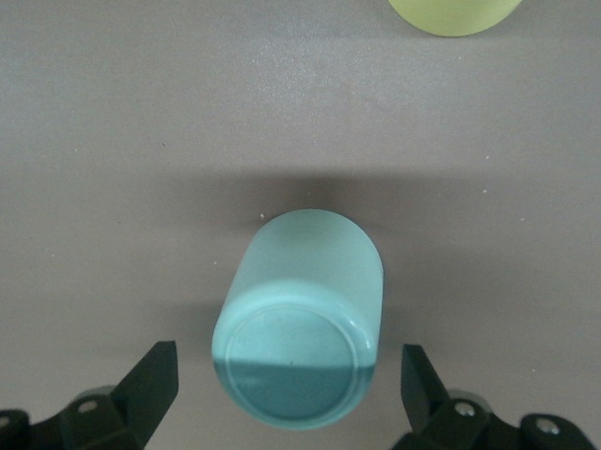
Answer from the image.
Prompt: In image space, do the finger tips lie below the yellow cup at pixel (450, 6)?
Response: Yes.

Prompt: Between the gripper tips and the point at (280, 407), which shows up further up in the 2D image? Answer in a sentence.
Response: The gripper tips are further up in the 2D image.

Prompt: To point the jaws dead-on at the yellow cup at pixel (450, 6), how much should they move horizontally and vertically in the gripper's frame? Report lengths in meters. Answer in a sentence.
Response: To line the gripper up with the yellow cup at pixel (450, 6) in its own frame, it should move 0.065 m to the right and 0.145 m up.

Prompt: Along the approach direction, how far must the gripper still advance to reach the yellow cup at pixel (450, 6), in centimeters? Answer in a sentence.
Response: Ignoring sideways offset, the yellow cup at pixel (450, 6) is ahead of the fingertips along the tool axis by 0.6 cm.

